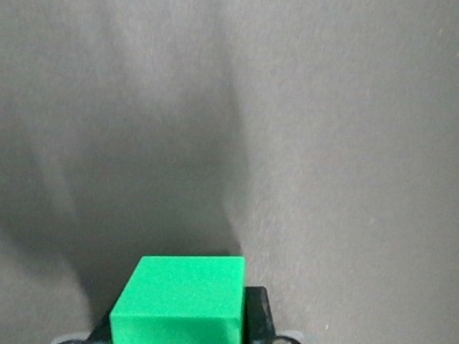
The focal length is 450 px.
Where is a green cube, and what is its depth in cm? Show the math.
Pixel: (177, 313)
Opposite edges: (112, 339), (241, 340)
Size in pixels = sqrt((241 - 112)^2 + (340 - 339)^2) = 129 px
Actual size: about 3.5 cm
Distance from the camera = focal length * actual size / size in pixels = 450 * 3.5 / 129 = 12.2 cm
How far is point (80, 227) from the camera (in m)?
0.156
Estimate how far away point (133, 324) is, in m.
0.122
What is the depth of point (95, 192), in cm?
15.4
